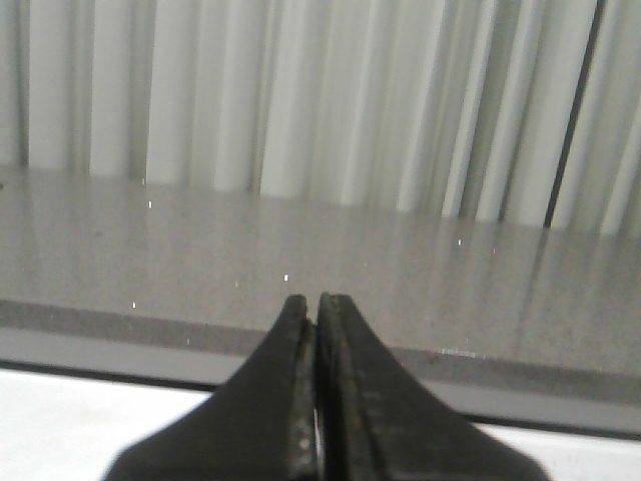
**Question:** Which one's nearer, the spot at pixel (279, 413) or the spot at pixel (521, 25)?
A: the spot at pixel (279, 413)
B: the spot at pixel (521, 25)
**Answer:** A: the spot at pixel (279, 413)

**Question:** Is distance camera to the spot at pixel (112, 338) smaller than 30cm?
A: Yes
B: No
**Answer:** B: No

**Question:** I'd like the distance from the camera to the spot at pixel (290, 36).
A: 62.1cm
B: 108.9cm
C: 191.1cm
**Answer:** B: 108.9cm

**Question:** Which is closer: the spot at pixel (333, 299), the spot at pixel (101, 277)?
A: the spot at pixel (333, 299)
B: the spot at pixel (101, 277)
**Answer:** A: the spot at pixel (333, 299)

